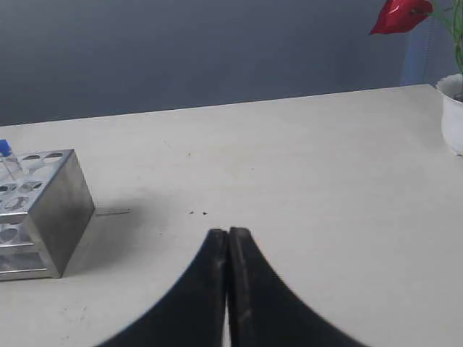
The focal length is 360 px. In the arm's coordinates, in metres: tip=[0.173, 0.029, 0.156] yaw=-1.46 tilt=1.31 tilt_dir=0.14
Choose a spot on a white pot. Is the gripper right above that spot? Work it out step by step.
White pot: pixel (453, 111)
Going straight down, the gripper lands: below the picture
Error right in the picture ≈ 0.270 m
Error up in the picture ≈ 0.323 m
Picture right, in the arm's axes = (cos(yaw), sin(yaw)) = (cos(-1.46), sin(-1.46)) = (0.111, -0.994)
Picture up, in the arm's axes = (-sin(yaw), cos(yaw)) = (0.994, 0.111)
Move = error right × picture right + error up × picture up = 0.270 × (0.111, -0.994) + 0.323 × (0.994, 0.111) = (0.351, -0.233) m
New position = tip + move = (0.173, 0.029) + (0.351, -0.233) = (0.524, -0.204) m
Length of the move = √(0.351² + (-0.233)²) = 0.421 m
Lined up (within 0.02 m)? 0.421 ≥ 0.02, so no
